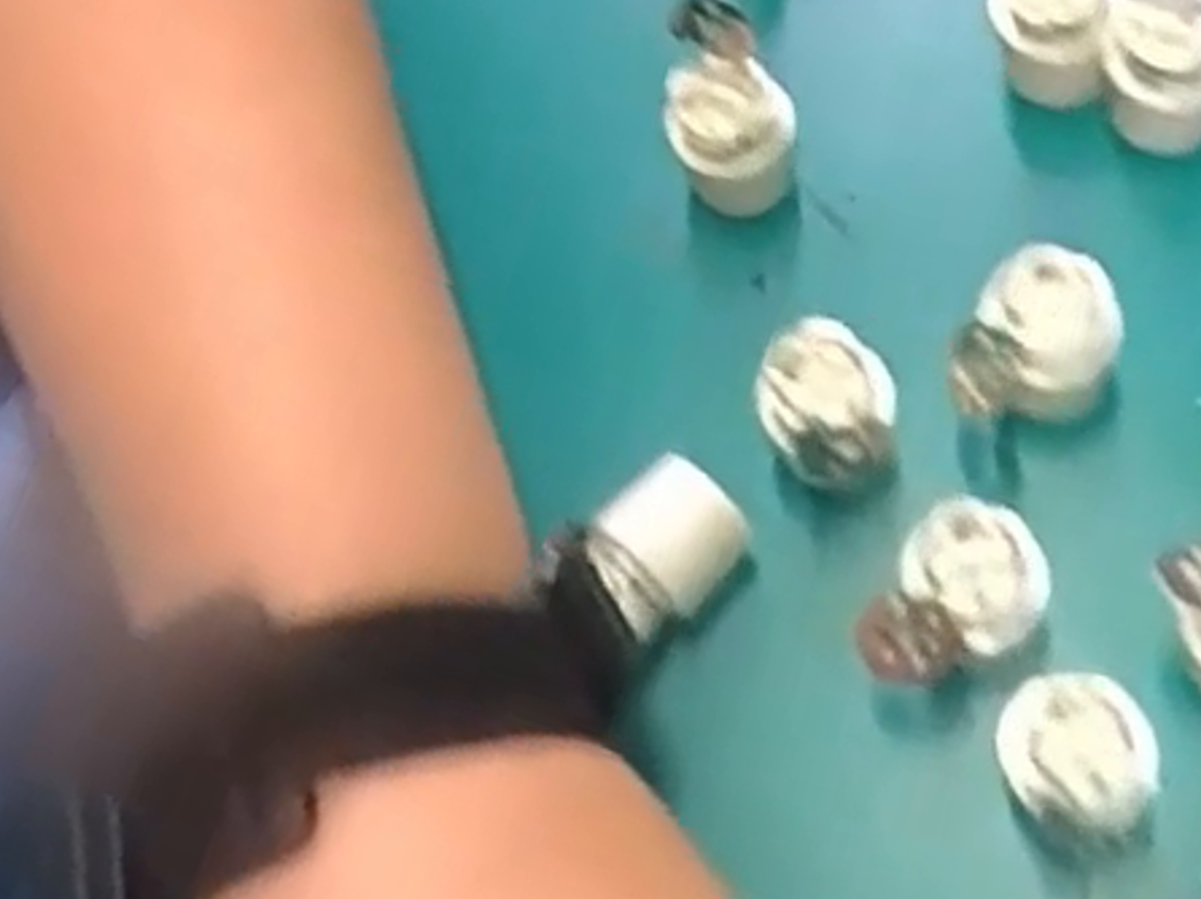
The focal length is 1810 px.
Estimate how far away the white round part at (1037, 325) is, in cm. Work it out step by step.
Endpoints: (1037, 243), (1037, 426)
True size ~ 3.0 cm
Size in pixels = 426 - 243 = 183 px
Distance from the camera = focal length * true size / size in pixels = 1810 * 3.0 / 183 = 29.7 cm
